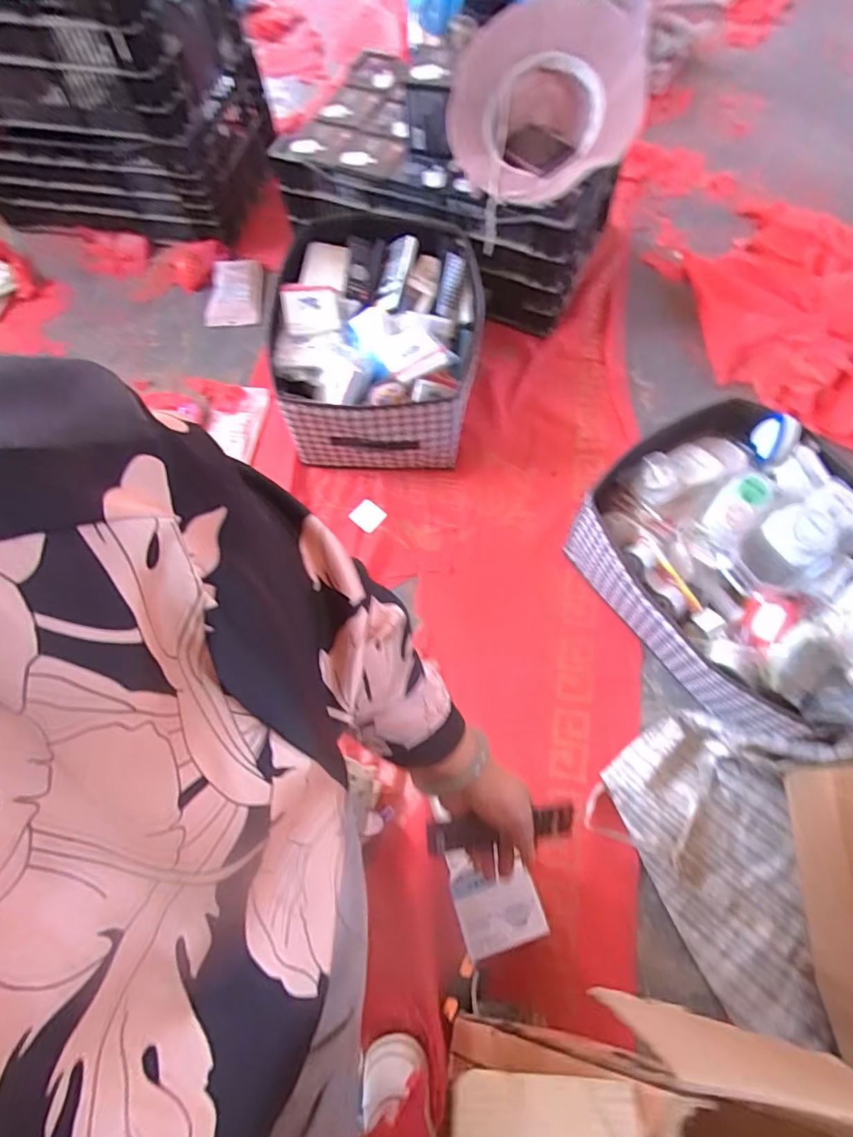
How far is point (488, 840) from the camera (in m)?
0.511
